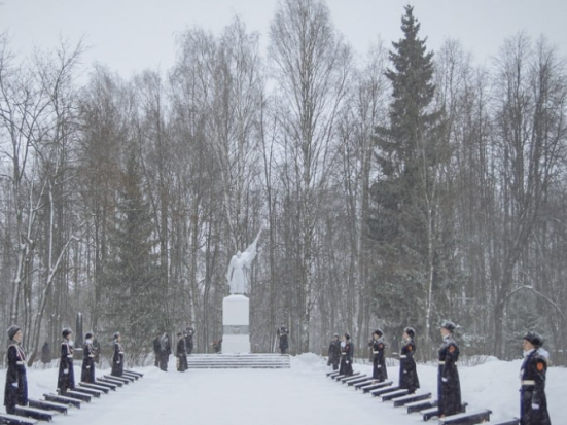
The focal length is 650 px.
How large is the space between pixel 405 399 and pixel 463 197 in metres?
21.8

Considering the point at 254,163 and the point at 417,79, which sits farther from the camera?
the point at 254,163

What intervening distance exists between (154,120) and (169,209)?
482 centimetres

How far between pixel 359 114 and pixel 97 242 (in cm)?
1485

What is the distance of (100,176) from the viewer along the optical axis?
85.0 feet

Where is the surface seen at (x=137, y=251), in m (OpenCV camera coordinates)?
(-6.73, 1.80, 29.59)

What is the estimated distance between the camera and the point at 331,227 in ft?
129

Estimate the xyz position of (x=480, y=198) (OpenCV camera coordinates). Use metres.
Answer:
(9.93, -0.73, 33.76)

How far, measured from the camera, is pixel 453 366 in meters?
11.1

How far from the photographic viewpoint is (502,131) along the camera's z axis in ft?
99.6

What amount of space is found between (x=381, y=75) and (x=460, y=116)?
503 centimetres

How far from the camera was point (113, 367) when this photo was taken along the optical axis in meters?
18.0

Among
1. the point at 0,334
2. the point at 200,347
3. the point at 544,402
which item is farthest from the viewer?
the point at 0,334

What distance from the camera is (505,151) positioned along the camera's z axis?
100 feet

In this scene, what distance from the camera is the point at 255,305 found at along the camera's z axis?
1837 inches

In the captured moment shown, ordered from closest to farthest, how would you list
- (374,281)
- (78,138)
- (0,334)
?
(78,138) → (374,281) → (0,334)

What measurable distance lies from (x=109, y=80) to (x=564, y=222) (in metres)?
24.9

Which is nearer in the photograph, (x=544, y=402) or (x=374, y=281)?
(x=544, y=402)

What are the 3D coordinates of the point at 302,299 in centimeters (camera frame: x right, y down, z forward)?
(92, 442, 3305)

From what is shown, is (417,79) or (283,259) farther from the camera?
(283,259)

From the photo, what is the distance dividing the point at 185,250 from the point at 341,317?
51.2 feet

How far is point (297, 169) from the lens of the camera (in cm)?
3170

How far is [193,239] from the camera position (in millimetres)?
31960
